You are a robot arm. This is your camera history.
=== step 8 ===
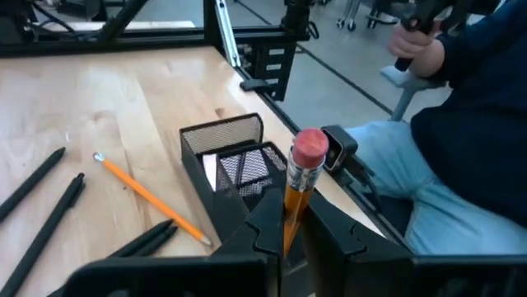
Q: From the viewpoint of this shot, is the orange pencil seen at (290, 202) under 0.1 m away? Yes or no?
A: Yes
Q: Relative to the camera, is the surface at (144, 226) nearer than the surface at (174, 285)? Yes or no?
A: No
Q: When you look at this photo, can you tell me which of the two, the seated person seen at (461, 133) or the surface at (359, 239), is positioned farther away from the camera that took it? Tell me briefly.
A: My answer is the seated person seen at (461, 133).
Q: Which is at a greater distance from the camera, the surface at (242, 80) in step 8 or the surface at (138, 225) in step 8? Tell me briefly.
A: The surface at (242, 80) in step 8, I'd say.
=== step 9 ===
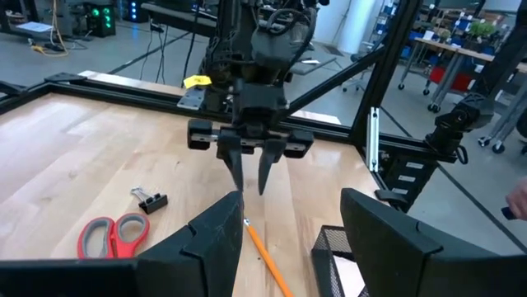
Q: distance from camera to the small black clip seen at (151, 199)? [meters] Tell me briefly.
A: It's about 0.363 m away.
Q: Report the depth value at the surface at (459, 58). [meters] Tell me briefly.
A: 3.813 m from the camera.
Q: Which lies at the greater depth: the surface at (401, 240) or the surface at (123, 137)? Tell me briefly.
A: It would be the surface at (123, 137).
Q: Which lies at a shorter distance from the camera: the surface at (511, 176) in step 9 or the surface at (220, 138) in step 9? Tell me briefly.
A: The surface at (220, 138) in step 9 is in front.
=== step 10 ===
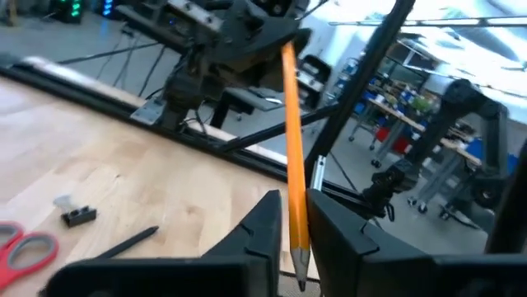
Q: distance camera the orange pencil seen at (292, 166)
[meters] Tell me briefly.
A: It's 0.113 m away.
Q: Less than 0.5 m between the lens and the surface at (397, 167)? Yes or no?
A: No
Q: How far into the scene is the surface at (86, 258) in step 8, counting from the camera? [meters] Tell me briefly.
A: Maybe 0.231 m.
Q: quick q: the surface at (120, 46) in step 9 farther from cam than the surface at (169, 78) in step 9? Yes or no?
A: Yes
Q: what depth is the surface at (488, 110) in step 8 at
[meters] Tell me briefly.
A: Around 0.611 m.
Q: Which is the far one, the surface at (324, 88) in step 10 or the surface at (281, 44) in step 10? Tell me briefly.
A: The surface at (324, 88) in step 10 lies farther out.
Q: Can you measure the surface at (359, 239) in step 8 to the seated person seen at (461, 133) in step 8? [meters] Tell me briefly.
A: Approximately 0.740 m.
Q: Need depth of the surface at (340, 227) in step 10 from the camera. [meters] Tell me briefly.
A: I'd estimate 0.070 m.
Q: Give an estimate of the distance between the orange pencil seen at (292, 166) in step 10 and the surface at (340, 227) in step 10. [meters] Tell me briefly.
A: ~0.046 m
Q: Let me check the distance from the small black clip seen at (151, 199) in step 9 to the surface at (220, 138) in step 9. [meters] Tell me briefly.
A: 0.125 m or so.
